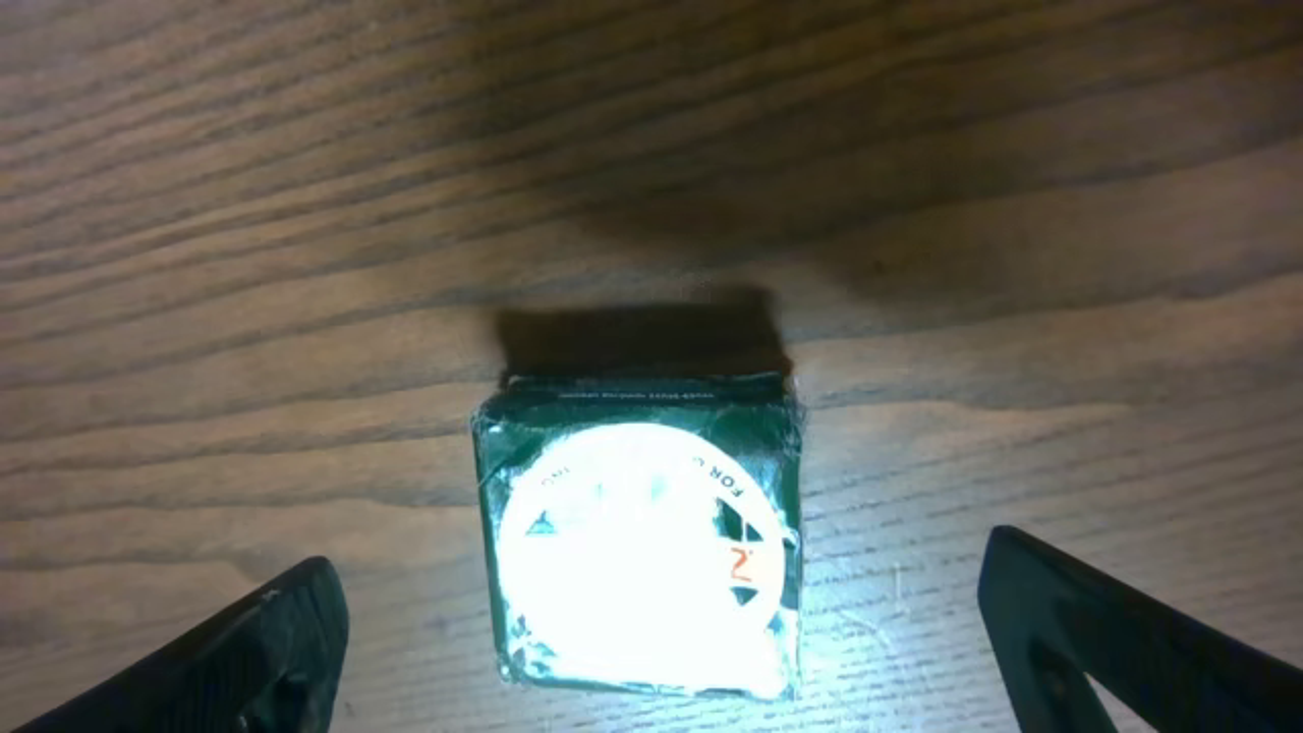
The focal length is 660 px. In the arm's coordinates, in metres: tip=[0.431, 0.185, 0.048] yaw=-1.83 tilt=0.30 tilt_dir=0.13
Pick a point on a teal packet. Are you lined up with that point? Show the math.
Teal packet: pixel (640, 501)
Spot straight below the gripper: (663, 526)
Gap right in the picture ≈ -0.004 m
Gap up in the picture ≈ 0.005 m
Picture right, in the arm's axes = (cos(yaw), sin(yaw)) = (cos(-1.83), sin(-1.83)) = (-0.256, -0.967)
Picture up, in the arm's axes = (-sin(yaw), cos(yaw)) = (0.967, -0.256)
Move = gap right × picture right + gap up × picture up = -0.004 × (-0.256, -0.967) + 0.005 × (0.967, -0.256) = (0.006, 0.003) m
Goal = tip + move = (0.431, 0.185) + (0.006, 0.003) = (0.437, 0.188) m
Length of the move = √(0.006² + 0.003²) = 0.007 m
Lined up (within 0.02 m)? 0.007 < 0.02, so yes
